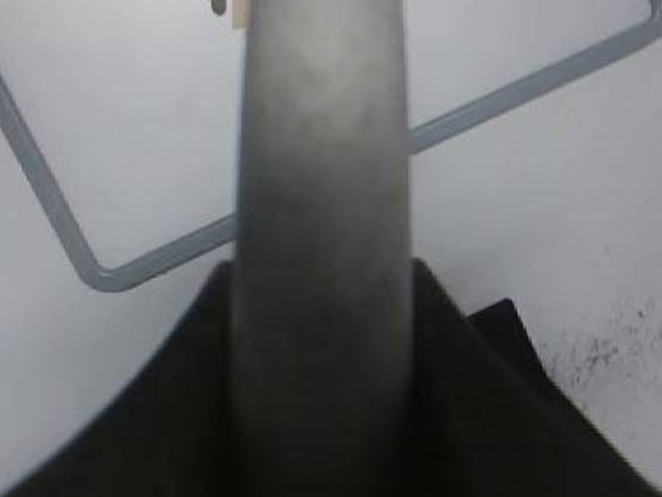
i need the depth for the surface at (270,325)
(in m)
0.087 m.
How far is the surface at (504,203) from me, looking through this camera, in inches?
12.1 in.
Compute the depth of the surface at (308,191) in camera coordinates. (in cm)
8.3 cm.
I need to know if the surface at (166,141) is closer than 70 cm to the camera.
Yes.
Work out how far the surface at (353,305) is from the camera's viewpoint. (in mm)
86 mm.
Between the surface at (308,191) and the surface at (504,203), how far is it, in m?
0.234 m.
